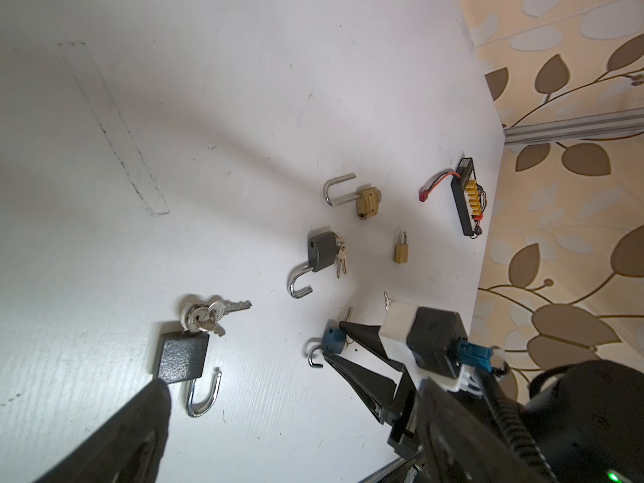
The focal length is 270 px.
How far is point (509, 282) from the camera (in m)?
0.693
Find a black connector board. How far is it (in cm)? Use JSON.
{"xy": [463, 188], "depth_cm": 48.6}
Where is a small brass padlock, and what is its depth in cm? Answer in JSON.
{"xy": [401, 248], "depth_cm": 37.1}
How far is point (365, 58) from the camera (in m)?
0.291
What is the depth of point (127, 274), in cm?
16.1
